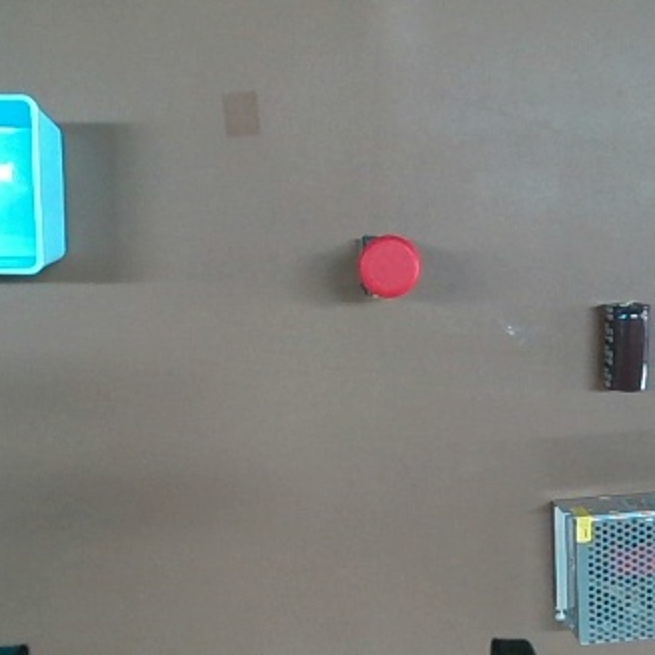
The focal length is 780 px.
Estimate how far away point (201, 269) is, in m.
0.56
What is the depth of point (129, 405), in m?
0.57
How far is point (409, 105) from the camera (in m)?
0.54
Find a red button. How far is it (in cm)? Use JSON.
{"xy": [391, 257], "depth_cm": 47.9}
